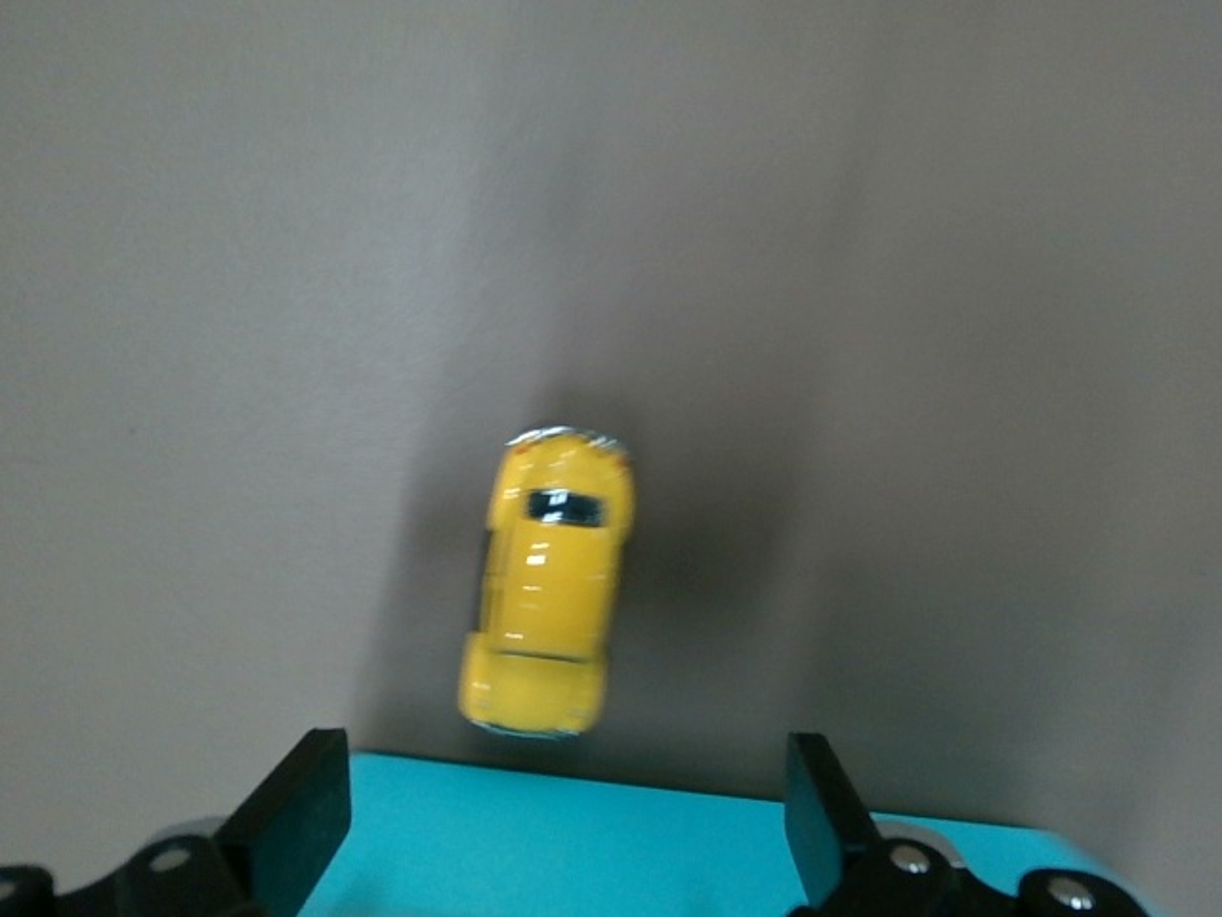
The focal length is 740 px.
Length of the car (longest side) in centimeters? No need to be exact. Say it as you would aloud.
ten centimetres
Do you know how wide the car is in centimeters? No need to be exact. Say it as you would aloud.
four centimetres
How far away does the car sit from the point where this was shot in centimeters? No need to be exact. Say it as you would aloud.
twenty-three centimetres
